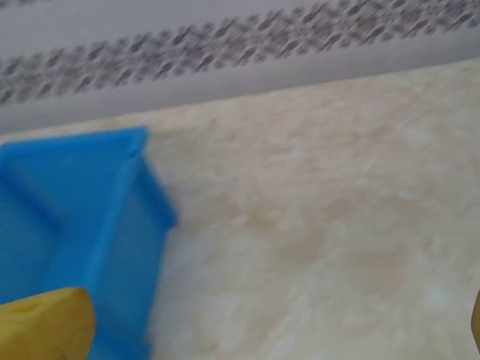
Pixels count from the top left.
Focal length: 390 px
- jaw tip to the blue bin near column 67, row 211 distance: 41.2cm
